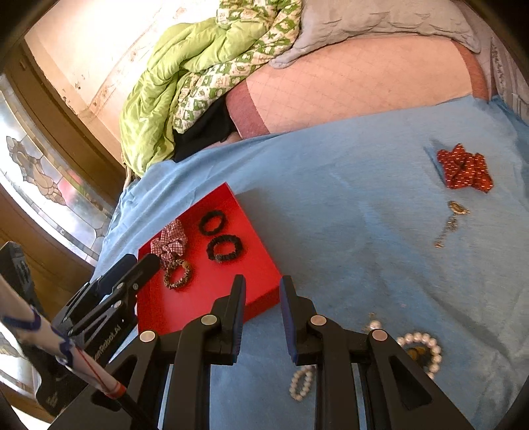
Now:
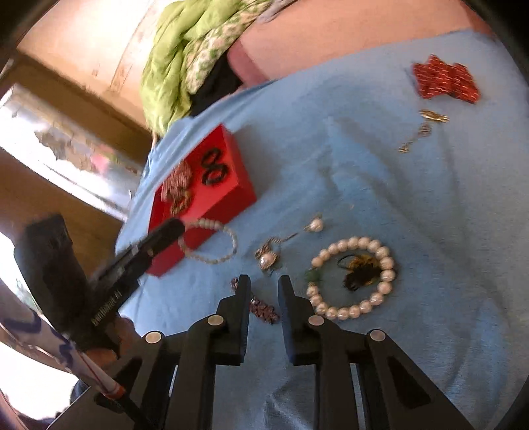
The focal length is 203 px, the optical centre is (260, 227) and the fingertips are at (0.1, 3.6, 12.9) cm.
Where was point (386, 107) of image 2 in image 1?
[418, 194]
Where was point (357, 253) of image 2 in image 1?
[414, 346]
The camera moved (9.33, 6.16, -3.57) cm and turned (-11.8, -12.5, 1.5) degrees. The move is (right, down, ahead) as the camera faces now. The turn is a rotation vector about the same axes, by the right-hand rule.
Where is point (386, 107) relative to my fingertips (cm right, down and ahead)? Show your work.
In image 1: (418, 194)
Lens distortion: too large to triangulate
Depth by eye ~ 17.9 cm
Right of the camera ~ 15.2 cm
Down from the camera ~ -14.6 cm
Offset = (right, down, depth) - fingertips = (15.2, -14.6, 17.9) - (0.1, 3.6, 12.9) = (15.1, -18.2, 5.0) cm
If I closed now, would that point be between the fingertips? no
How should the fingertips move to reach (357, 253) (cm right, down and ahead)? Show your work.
In image 1: (414, 346)
Lens distortion: too large to triangulate
Depth by eye ~ 14.5 cm
Right of the camera ~ 7.6 cm
Down from the camera ~ 2.0 cm
Offset = (right, down, depth) - fingertips = (7.6, 2.0, 14.5) - (0.1, 3.6, 12.9) = (7.5, -1.6, 1.6) cm
If I closed now, would that point be between the fingertips? no
